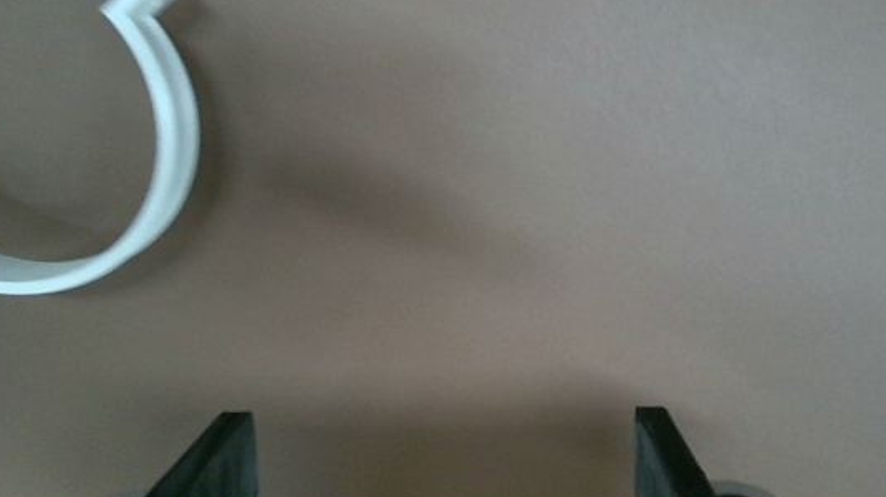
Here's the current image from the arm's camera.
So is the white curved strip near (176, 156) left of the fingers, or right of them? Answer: left
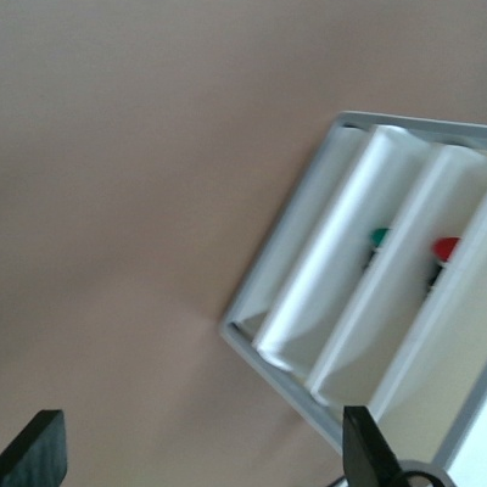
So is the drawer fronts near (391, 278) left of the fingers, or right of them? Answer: right
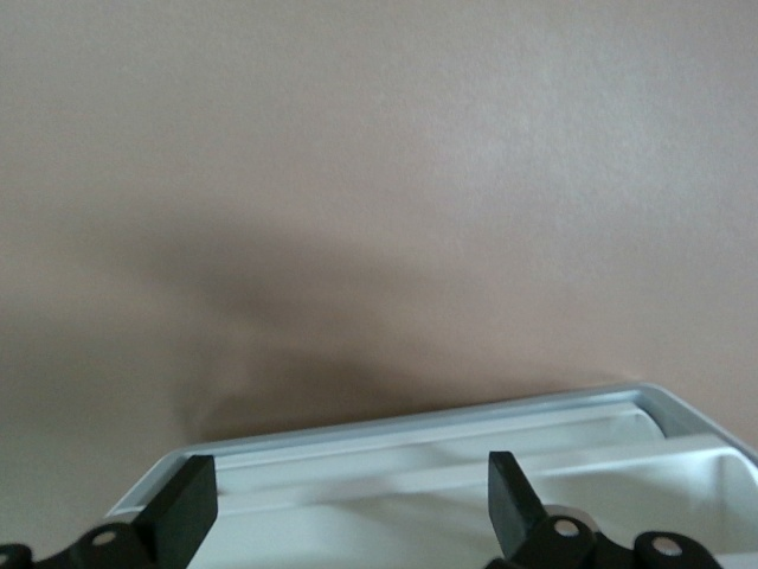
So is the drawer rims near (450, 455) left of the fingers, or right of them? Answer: right
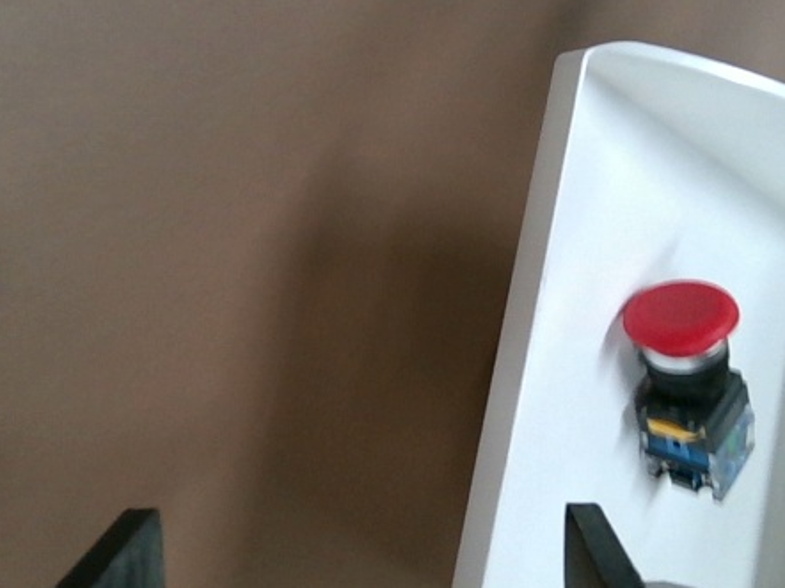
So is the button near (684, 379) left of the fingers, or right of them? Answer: right
